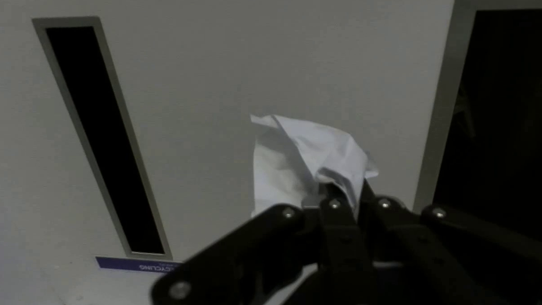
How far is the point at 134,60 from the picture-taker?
32.0 centimetres

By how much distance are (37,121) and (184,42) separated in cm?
21.0

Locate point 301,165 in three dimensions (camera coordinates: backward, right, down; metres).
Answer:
(-0.158, 0.015, 0.006)

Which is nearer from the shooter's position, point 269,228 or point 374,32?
point 269,228

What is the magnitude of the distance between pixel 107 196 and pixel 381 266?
405 millimetres

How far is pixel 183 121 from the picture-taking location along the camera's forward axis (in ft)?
1.138

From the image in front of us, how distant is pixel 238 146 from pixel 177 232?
0.165 m

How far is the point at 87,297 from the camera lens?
0.554 m

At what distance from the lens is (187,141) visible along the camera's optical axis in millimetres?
359

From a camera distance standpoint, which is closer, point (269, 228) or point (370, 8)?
point (269, 228)

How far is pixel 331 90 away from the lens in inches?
11.95

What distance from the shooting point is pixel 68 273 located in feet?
1.716

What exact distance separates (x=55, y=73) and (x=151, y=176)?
0.472ft

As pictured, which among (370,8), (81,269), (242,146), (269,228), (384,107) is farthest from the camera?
(81,269)

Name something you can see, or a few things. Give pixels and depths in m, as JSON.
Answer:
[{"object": "paper", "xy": [324, 145], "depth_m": 0.158}]

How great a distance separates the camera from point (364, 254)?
0.091m

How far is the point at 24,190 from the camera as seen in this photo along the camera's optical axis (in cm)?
44.0

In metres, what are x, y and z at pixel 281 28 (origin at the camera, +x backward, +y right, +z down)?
(-0.282, 0.009, -0.106)
